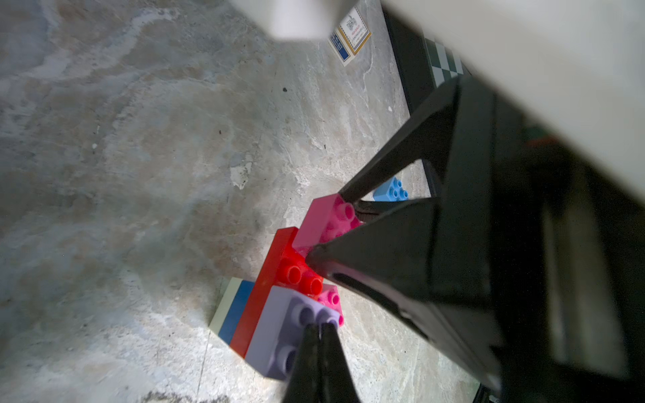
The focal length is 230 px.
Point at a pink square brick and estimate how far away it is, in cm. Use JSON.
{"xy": [330, 220], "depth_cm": 11.3}
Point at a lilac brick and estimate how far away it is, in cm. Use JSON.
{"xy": [290, 311], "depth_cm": 9.5}
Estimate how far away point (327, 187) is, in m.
0.22
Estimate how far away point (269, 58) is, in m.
0.20
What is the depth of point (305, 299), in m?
0.10
